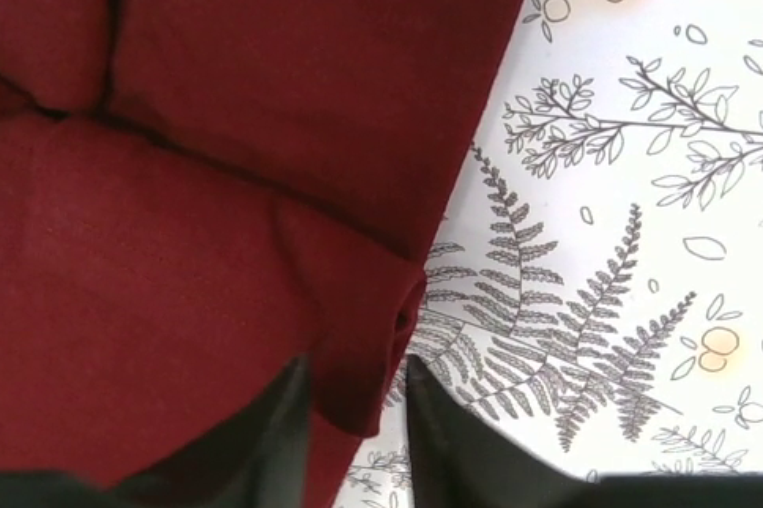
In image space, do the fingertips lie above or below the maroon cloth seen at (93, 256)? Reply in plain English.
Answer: In the 2D image, the fingertips are below the maroon cloth seen at (93, 256).
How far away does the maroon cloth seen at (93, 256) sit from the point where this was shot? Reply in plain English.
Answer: Depth: 0.161 m.
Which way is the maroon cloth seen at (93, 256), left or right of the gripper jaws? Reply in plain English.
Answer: Left, I think.
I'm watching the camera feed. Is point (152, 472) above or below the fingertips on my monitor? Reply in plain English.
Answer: Point (152, 472) appears below the fingertips in the shot.
